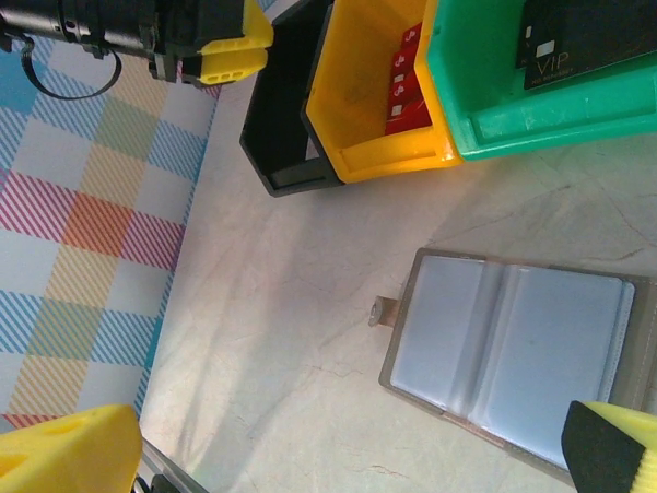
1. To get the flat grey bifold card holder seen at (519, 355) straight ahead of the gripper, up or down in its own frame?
Down.
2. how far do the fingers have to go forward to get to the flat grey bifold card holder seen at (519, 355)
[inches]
Around 4.7in.
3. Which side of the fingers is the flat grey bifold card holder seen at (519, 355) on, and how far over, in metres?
0.094m right.
